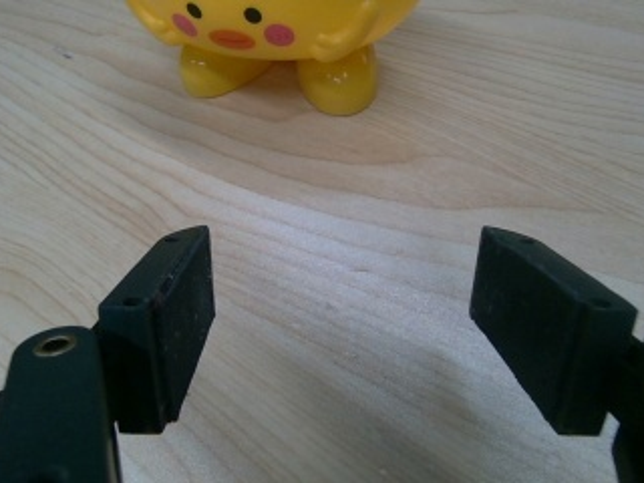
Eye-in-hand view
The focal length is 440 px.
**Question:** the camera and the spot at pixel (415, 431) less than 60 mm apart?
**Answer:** No

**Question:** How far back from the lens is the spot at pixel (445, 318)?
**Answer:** 12.9 cm

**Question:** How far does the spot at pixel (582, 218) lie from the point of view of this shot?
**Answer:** 14.3 cm

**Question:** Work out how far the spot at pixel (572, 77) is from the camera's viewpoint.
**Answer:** 17.7 cm

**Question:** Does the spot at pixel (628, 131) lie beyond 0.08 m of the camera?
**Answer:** Yes

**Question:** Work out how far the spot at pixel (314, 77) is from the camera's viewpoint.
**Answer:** 16.9 cm

